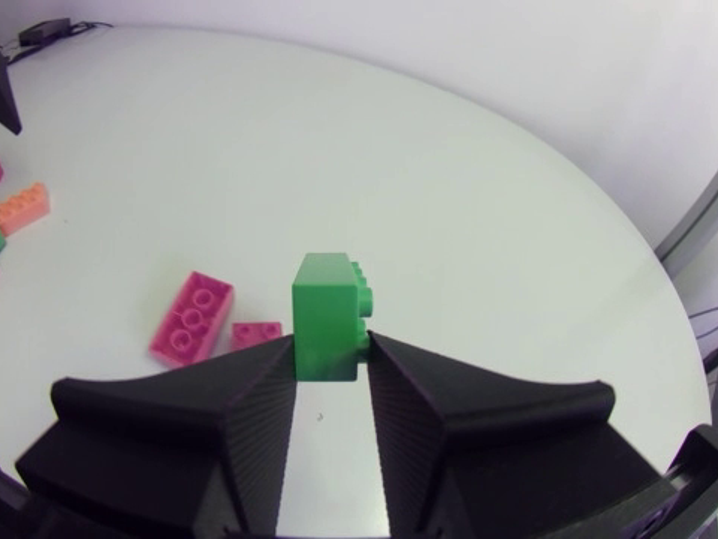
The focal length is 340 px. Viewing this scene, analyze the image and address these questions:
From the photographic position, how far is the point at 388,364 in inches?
3.53

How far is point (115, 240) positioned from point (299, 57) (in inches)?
19.30

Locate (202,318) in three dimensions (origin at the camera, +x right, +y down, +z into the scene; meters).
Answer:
(-0.095, 0.031, 0.191)

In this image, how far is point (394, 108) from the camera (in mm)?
466

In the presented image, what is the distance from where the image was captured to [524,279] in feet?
1.013

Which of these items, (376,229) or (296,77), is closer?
(376,229)

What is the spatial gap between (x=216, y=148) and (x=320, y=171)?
116 mm

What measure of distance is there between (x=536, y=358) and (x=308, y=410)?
0.626 feet

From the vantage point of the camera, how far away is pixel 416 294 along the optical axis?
0.268 metres

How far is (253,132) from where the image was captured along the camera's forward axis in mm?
353

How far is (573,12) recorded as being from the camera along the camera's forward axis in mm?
380

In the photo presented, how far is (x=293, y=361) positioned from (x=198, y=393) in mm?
53

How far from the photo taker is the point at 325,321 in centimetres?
10.8

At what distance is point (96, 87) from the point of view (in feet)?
1.208

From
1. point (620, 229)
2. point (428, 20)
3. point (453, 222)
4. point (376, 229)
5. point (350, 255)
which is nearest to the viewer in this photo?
point (350, 255)

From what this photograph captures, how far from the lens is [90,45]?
49.1 centimetres

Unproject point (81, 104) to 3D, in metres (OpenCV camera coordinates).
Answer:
(-0.411, -0.242, 0.335)

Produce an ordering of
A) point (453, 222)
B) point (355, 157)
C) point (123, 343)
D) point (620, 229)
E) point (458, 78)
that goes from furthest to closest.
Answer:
point (458, 78) > point (620, 229) > point (355, 157) > point (453, 222) > point (123, 343)

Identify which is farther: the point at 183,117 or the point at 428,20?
the point at 428,20

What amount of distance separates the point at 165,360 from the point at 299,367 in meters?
0.113

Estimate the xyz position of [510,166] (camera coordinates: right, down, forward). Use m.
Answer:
(0.223, -0.146, 0.445)

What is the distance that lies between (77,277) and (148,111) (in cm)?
26.3

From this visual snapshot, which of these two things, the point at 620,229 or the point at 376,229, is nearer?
the point at 376,229
